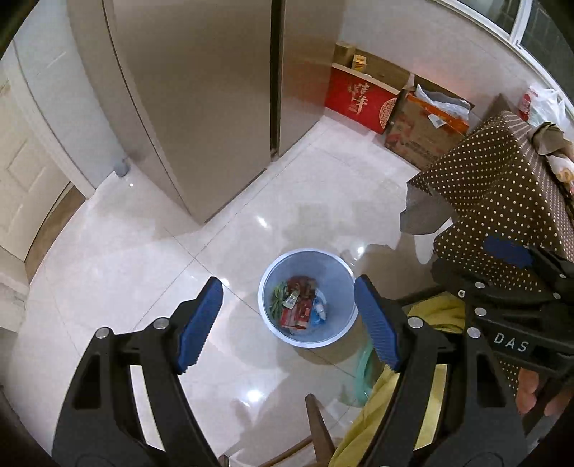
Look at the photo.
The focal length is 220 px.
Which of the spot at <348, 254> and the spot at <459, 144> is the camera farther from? The spot at <348, 254>.
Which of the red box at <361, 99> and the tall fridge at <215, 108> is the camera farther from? The red box.
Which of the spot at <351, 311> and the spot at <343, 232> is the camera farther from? The spot at <343, 232>.
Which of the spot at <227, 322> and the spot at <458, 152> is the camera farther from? The spot at <227, 322>.
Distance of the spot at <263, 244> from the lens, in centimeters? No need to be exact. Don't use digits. Eighty-three centimetres.
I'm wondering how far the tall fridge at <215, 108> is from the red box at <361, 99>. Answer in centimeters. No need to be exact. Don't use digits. Ninety centimetres.
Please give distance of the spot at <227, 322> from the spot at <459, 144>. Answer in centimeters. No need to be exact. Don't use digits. Eighty centimetres.
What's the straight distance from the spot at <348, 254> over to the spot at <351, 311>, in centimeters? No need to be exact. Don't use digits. Thirty-five centimetres.
